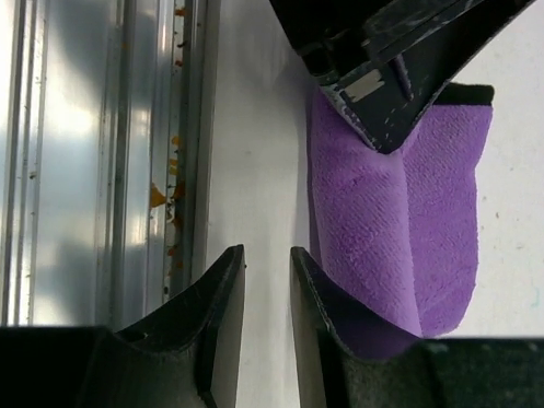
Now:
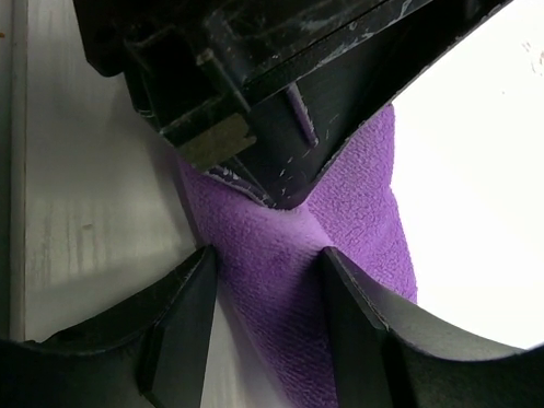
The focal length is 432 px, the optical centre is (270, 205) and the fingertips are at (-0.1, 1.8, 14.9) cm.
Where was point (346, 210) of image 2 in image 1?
[429, 175]
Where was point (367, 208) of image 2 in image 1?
[447, 179]
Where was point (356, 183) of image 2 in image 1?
[443, 157]
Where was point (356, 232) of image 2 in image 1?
[433, 195]
